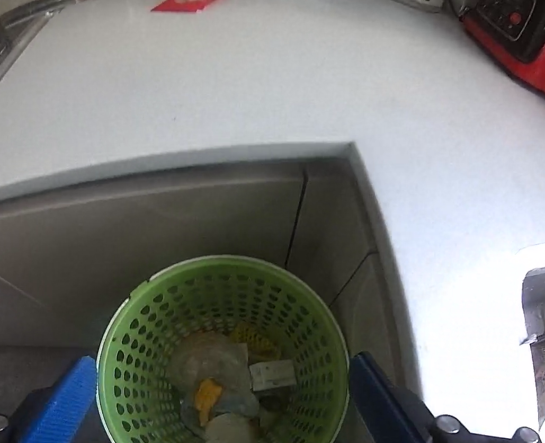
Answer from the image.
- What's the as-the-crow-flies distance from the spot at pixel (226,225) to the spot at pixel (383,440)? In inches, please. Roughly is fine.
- The distance is about 12 in.
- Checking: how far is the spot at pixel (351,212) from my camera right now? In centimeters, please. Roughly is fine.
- Roughly 29 cm.
